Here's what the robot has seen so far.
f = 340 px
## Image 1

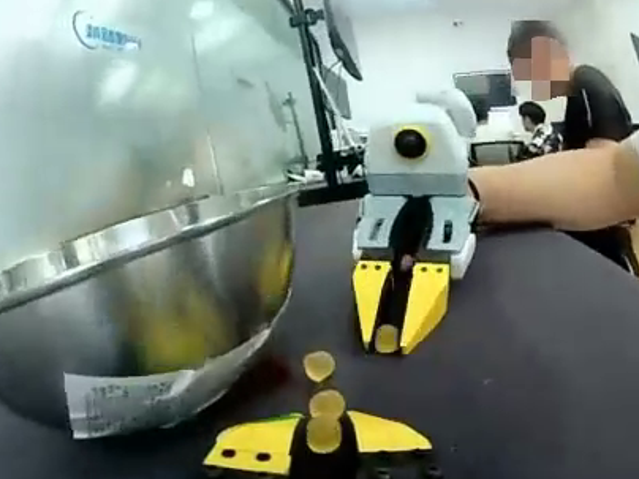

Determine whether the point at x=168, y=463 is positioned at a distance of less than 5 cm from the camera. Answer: No
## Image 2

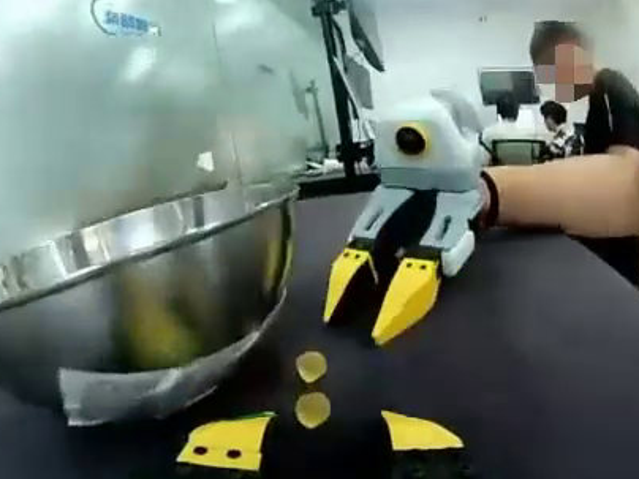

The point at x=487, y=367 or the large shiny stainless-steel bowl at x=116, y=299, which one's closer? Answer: It's the large shiny stainless-steel bowl at x=116, y=299.
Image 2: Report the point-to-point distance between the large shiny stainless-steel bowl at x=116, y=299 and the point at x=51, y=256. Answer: roughly 15.2 cm
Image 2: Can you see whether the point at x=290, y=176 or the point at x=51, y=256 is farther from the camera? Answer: The point at x=290, y=176 is the more distant one.
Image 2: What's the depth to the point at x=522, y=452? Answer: I'd say 9.1 cm.
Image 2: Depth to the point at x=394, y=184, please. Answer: The point at x=394, y=184 sits about 26.9 cm away.
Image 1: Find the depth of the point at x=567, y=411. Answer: The camera is 9.7 cm from the point at x=567, y=411.
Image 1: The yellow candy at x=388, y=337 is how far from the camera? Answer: Depth: 17.4 cm.
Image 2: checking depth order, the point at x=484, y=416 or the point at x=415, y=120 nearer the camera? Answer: The point at x=484, y=416, I think.
